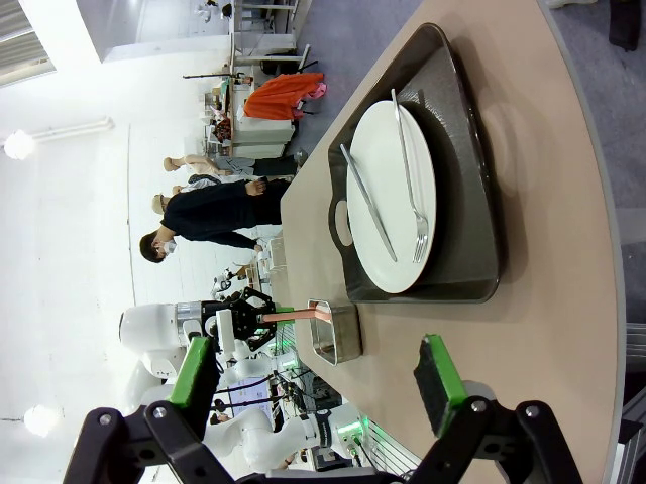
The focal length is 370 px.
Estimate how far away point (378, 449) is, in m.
1.016
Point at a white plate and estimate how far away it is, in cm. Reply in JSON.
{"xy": [375, 150], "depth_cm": 51.1}
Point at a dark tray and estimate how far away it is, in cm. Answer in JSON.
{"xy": [460, 272], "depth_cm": 37.6}
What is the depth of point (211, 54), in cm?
353.3
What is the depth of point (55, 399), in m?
3.632
